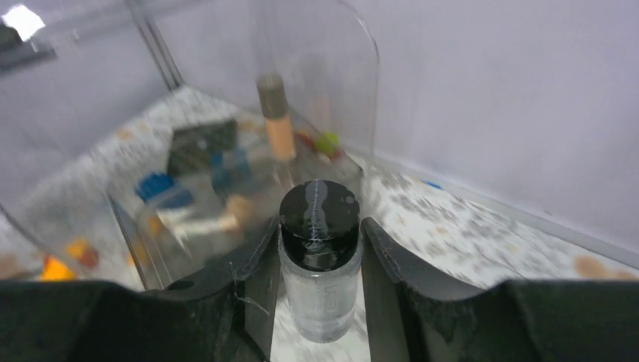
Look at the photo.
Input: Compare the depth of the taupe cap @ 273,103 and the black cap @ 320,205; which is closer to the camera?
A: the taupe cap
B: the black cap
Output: B: the black cap
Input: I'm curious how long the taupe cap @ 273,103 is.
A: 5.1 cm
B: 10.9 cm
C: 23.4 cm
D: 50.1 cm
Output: A: 5.1 cm
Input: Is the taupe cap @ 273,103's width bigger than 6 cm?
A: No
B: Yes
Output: A: No
